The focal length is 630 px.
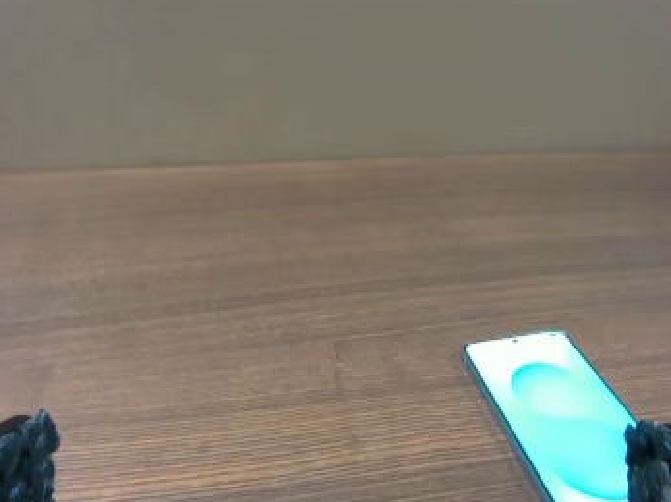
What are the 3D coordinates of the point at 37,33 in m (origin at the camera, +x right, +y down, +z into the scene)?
(-0.253, -0.185, 0.531)

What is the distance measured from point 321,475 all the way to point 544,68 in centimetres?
48.9

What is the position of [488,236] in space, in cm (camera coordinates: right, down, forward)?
(12.5, -1.2, 50.7)

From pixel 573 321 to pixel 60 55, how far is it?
471 millimetres

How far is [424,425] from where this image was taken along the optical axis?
333mm

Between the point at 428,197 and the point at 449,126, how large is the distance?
115 millimetres

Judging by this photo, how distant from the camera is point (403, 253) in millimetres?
483

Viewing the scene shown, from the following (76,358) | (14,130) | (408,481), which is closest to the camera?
(408,481)

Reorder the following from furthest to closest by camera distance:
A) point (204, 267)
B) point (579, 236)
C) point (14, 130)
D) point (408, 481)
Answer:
point (14, 130) → point (579, 236) → point (204, 267) → point (408, 481)

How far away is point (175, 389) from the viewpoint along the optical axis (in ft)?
1.15

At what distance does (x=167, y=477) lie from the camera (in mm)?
301

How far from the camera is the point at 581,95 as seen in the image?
650mm

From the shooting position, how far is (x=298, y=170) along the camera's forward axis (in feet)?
2.00

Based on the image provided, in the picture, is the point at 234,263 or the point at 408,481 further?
the point at 234,263

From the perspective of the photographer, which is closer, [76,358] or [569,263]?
[76,358]

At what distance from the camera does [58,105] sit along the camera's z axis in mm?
566

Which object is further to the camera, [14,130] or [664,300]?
[14,130]

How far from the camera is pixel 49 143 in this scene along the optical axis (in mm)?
582

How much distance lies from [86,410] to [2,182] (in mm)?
325

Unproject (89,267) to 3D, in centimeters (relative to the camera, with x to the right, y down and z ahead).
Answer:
(-17.5, 1.2, 45.3)

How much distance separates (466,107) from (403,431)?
0.40 metres

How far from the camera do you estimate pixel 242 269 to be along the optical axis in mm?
458

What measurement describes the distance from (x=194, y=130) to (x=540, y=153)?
36.3 cm
